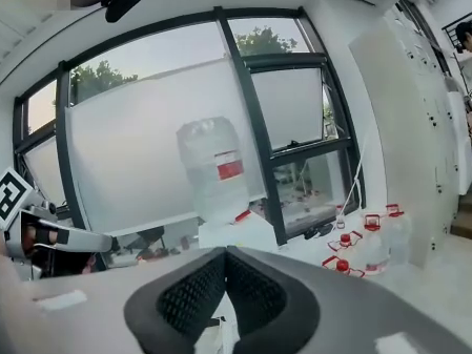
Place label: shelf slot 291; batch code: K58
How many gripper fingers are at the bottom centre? Two
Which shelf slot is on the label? The label gives shelf slot 291.
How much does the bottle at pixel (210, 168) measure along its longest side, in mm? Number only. 425
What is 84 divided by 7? 84 divided by 7 is 12.
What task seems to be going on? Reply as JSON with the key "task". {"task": "handling large clear plastic bottles"}
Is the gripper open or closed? The gripper looks closed, with its finger tips together.
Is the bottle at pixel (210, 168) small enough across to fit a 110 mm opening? Nope
